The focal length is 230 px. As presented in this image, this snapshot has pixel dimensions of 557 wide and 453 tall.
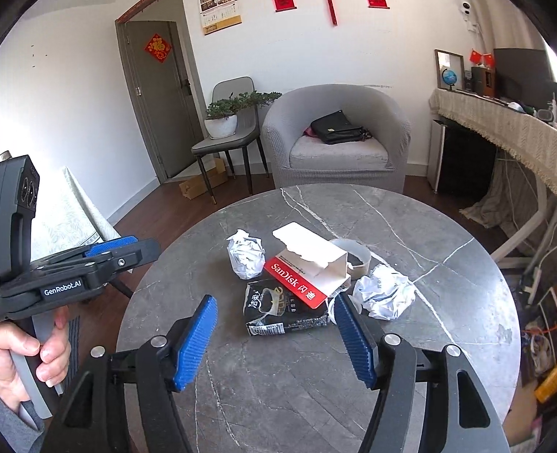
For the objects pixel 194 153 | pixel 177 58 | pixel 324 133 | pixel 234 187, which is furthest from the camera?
pixel 177 58

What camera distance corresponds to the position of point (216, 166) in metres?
1.862

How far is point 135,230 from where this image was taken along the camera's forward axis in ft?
4.919

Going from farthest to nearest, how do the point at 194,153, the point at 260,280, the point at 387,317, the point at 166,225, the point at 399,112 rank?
the point at 166,225
the point at 194,153
the point at 399,112
the point at 260,280
the point at 387,317

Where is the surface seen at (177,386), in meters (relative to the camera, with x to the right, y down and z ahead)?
(-0.034, 0.053, 0.056)

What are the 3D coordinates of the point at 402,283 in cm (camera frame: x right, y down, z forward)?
(10.9, 4.9, 17.1)

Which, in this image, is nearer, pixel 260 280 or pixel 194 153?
pixel 260 280

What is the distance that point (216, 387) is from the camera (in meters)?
0.150

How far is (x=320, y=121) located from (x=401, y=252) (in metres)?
1.239

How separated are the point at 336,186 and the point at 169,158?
240.8 centimetres

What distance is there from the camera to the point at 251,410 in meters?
0.132

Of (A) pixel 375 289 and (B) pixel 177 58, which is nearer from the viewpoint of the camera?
(A) pixel 375 289

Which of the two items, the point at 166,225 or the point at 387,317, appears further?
the point at 166,225

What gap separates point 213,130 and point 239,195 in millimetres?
502

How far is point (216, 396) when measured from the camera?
0.143 meters

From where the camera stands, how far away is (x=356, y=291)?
186mm

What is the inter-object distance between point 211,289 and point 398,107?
113.5cm

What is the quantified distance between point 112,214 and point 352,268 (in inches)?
87.18

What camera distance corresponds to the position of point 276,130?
955 millimetres

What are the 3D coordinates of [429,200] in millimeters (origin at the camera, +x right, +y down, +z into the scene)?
(959, -173, 1180)

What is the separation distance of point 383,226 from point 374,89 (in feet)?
4.078

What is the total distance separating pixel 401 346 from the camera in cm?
6.4

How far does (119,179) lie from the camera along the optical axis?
5.712ft
